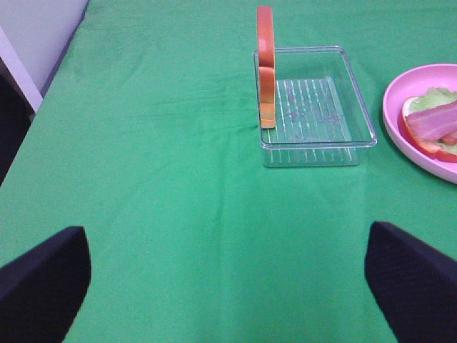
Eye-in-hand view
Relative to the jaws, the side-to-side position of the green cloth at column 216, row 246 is 0.8 centimetres left.
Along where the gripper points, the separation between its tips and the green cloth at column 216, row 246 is 22.2 centimetres.
